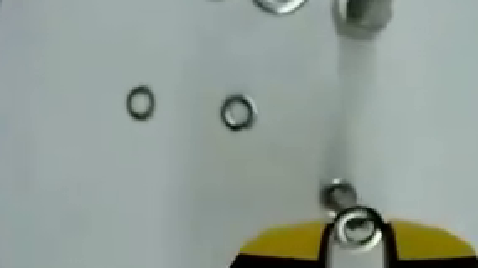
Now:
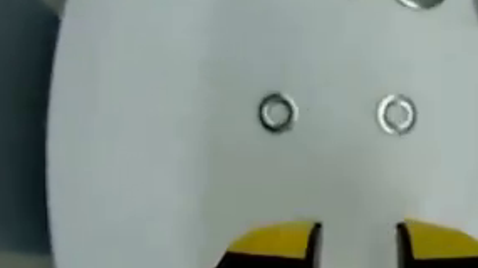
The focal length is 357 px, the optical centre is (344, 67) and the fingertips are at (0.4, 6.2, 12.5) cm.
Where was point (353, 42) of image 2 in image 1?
[209, 44]
